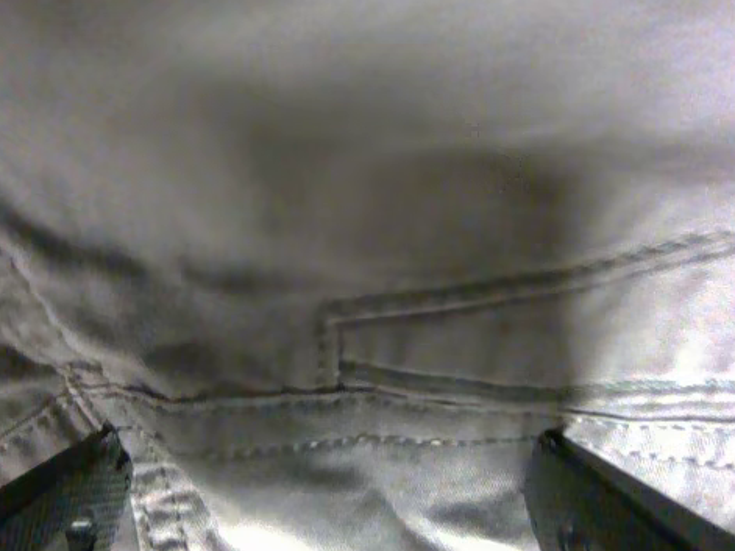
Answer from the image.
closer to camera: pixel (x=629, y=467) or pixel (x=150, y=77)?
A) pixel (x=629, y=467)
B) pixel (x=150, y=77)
B)

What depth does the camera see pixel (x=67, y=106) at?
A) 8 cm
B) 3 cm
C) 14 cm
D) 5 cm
A)

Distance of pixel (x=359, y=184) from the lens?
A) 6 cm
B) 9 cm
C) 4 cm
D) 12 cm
B)

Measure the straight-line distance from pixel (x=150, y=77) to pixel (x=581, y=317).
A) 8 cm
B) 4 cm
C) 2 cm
A)

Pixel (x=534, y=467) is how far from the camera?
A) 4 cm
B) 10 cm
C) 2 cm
B)

